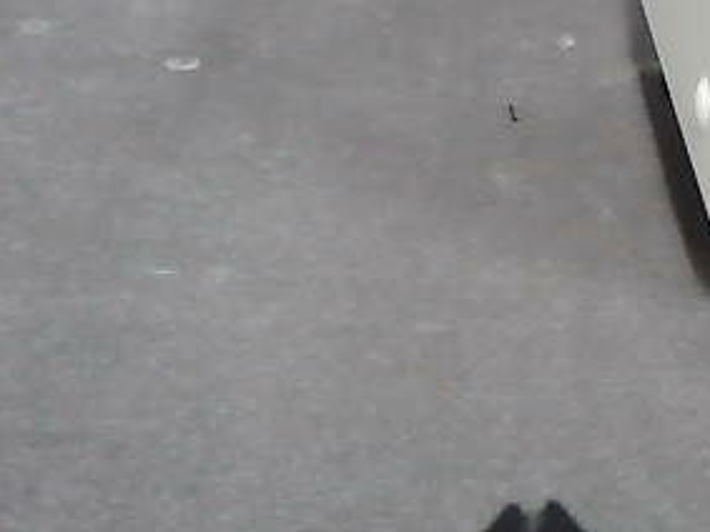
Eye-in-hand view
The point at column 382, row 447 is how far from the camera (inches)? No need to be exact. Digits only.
12
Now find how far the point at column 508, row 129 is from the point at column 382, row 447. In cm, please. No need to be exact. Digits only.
19
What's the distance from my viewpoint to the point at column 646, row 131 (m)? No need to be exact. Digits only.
0.45
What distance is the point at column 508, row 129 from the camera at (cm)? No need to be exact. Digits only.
45
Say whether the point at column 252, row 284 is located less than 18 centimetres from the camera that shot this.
No
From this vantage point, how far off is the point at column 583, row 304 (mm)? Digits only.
355
